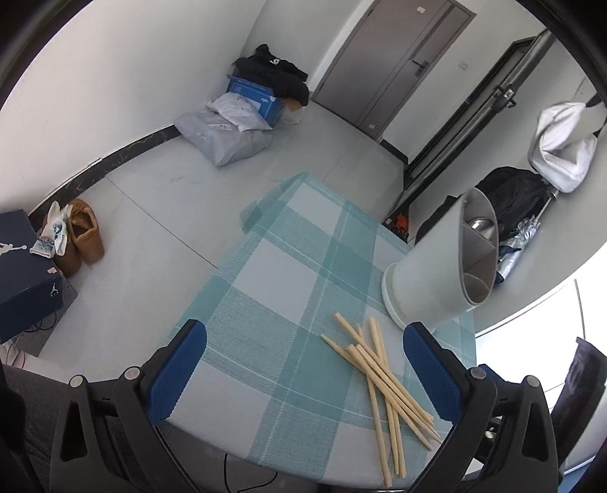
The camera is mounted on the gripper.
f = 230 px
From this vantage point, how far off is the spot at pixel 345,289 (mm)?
278
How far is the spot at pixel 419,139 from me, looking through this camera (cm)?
201.9
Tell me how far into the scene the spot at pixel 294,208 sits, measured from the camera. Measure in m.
0.315
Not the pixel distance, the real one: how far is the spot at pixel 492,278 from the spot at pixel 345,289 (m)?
0.203
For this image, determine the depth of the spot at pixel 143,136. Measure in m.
0.722
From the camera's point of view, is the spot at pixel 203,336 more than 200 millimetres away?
No.
